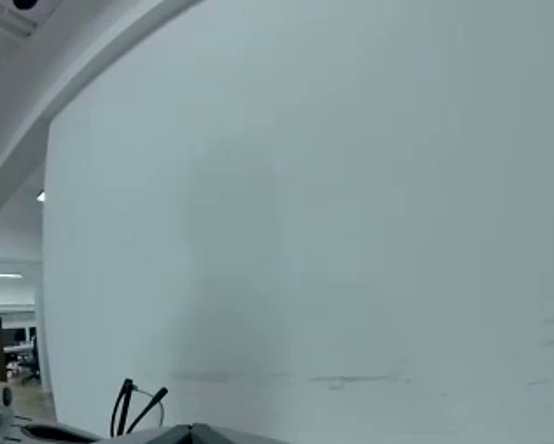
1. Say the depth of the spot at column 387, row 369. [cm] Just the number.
38.7
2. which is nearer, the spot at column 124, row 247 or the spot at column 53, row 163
spot at column 124, row 247
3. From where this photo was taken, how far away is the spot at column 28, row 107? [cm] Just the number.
101.6
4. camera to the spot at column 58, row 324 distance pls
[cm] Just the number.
64.4
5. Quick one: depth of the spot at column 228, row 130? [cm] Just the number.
59.1
